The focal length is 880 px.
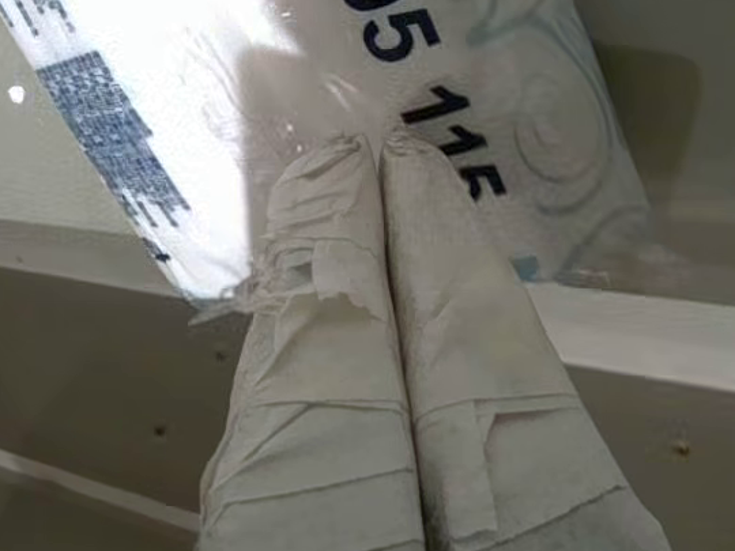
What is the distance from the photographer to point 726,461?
16.54 inches

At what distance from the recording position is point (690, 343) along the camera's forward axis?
1.414 ft

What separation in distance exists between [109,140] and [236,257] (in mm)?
32

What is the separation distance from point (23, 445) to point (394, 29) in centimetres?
45.8

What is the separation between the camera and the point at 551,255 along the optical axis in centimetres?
14.4

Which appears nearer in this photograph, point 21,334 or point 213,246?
point 213,246

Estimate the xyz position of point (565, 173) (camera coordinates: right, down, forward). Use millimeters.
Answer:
(30, -16, 137)

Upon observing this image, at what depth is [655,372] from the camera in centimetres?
45.2

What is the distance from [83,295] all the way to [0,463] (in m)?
0.151

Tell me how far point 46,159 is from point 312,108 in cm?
11.4

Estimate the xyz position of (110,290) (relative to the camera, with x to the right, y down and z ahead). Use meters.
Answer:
(-0.185, 0.011, 0.619)

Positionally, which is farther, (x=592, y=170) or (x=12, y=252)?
(x=12, y=252)

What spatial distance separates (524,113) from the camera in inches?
5.12

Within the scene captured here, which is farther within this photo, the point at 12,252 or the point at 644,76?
the point at 12,252

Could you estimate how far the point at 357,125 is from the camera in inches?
5.28

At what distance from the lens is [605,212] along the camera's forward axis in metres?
0.143

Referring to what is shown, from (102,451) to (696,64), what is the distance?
42.7cm

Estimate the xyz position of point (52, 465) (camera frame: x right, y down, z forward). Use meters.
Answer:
(-0.179, 0.107, 0.491)

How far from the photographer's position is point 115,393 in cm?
53.2

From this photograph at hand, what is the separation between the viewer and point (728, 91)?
0.142 m
